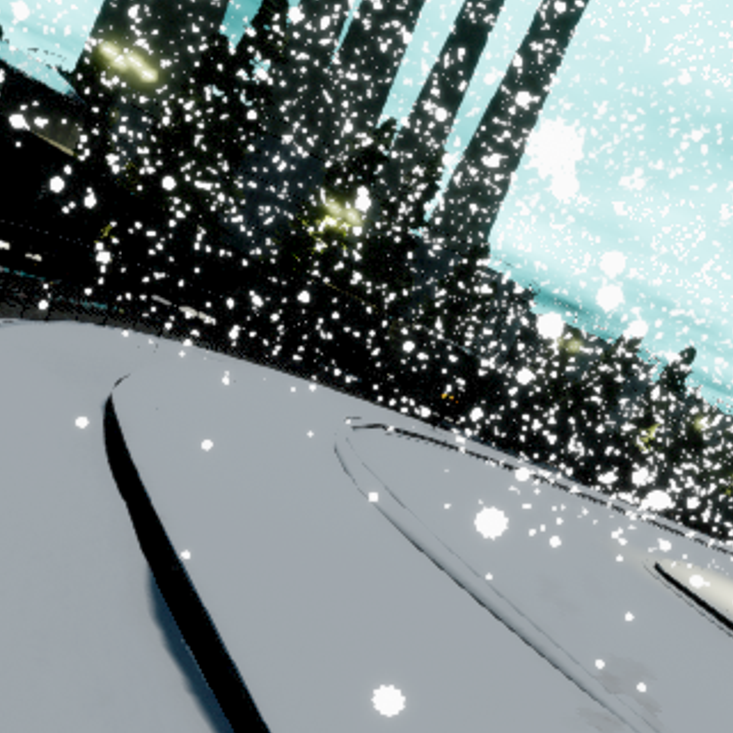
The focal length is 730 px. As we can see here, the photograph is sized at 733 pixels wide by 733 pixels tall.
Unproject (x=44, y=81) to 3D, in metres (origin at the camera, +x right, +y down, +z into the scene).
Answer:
(-16.06, -13.96, 36.66)

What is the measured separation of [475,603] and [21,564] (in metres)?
6.33

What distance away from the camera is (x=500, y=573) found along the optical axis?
45.3 ft

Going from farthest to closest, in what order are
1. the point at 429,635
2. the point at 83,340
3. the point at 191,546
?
the point at 83,340 > the point at 429,635 > the point at 191,546

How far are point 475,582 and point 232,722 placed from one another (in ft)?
21.4

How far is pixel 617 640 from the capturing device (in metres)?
12.9

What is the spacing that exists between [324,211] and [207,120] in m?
9.05

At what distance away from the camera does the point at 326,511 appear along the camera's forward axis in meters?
11.1

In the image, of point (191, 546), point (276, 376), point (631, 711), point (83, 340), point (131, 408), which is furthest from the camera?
point (276, 376)

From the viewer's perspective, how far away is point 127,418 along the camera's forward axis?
1119 cm

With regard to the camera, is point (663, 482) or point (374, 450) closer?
point (374, 450)

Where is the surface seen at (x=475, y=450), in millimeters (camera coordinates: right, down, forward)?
(5758, 4698, 39894)

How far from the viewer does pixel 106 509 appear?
296 inches

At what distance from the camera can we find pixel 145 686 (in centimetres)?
480

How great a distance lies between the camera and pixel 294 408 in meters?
22.0

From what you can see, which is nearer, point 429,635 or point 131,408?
point 429,635

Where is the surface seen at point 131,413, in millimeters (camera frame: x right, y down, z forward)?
(-3835, 800, 11621)

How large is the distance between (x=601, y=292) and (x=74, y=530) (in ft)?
16.7

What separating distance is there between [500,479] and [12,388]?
83.9 ft

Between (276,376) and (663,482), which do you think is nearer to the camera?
(276,376)

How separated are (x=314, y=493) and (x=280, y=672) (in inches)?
260

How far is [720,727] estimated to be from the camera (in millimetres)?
10531

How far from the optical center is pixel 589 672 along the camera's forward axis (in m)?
9.21
